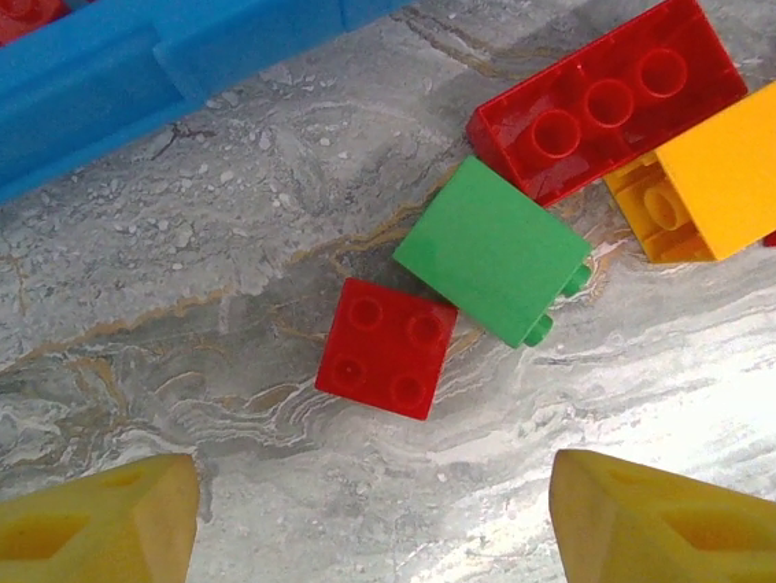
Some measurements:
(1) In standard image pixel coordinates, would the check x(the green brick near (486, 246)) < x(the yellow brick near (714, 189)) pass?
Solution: yes
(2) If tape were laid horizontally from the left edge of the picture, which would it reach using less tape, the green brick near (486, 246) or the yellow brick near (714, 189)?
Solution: the green brick
